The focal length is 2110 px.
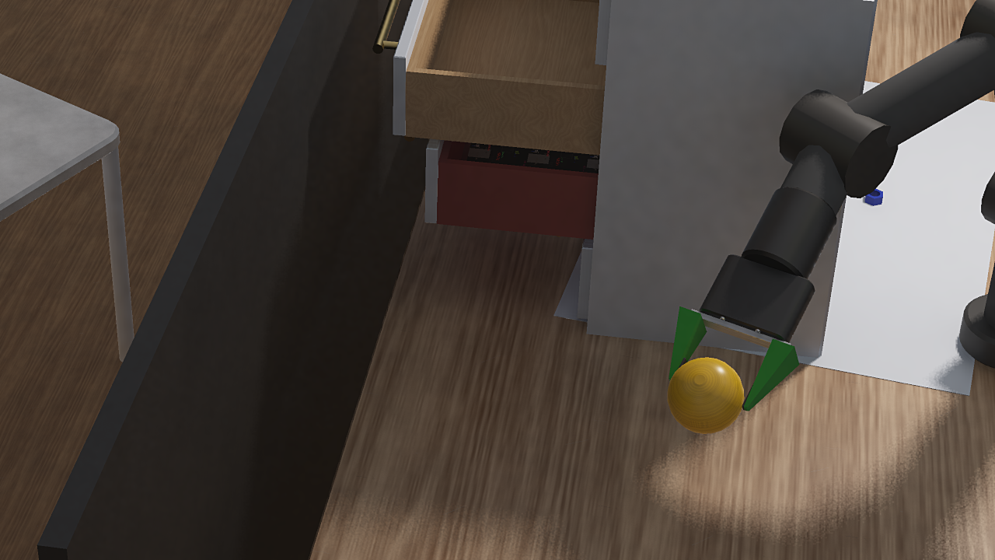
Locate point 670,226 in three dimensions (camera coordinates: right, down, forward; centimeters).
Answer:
(17.1, -5.3, 208.4)

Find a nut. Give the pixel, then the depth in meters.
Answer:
[874, 197], 2.379 meters

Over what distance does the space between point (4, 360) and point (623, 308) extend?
1.77 meters

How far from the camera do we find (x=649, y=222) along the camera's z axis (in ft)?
6.84

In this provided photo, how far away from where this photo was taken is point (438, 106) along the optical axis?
205.3cm

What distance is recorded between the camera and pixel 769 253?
6.048 feet

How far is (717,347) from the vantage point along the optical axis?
216.3 centimetres

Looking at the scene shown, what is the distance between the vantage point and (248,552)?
1.98 metres

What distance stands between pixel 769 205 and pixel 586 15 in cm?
47.9

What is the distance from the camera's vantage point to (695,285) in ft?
6.96

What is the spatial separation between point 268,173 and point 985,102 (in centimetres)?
106.9

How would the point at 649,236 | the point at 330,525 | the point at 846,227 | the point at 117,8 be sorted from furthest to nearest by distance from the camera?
the point at 117,8
the point at 846,227
the point at 649,236
the point at 330,525

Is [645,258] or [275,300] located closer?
[275,300]

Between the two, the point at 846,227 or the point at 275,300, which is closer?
the point at 275,300

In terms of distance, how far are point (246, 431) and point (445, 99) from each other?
38.5cm

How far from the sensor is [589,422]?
2060 millimetres

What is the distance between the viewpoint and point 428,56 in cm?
213.3

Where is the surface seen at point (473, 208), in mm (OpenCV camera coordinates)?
(-25, -72, 2117)
